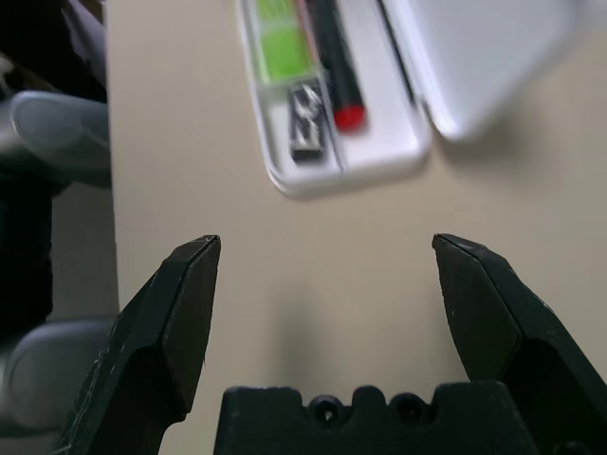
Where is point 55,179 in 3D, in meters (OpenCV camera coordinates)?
(-0.241, -0.047, 0.369)

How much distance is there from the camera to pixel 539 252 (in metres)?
0.178

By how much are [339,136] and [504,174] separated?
0.286 feet

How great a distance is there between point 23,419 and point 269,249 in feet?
0.811

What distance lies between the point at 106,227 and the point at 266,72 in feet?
3.371

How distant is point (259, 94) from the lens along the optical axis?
0.213 m

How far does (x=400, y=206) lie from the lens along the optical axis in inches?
7.53

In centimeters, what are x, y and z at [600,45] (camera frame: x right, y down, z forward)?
(16.5, -9.8, 20.0)

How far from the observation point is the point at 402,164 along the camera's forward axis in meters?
0.190

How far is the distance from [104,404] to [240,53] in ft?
0.708

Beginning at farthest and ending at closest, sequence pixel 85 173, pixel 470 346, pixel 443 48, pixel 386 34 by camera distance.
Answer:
pixel 85 173 → pixel 386 34 → pixel 443 48 → pixel 470 346

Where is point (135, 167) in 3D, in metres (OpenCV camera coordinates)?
(-0.094, -0.034, 0.216)

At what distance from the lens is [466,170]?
192 mm

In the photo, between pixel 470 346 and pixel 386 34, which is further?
pixel 386 34

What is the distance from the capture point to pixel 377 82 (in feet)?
0.670

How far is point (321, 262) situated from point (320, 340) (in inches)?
1.50

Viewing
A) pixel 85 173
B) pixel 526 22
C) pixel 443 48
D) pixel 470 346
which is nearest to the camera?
pixel 470 346

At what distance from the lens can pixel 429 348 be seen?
0.171 meters

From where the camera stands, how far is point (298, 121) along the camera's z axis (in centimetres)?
19.1

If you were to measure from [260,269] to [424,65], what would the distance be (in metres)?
0.137

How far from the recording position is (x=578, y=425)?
0.067 m

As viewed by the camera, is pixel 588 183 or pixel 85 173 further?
pixel 85 173

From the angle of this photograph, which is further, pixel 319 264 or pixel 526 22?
pixel 319 264
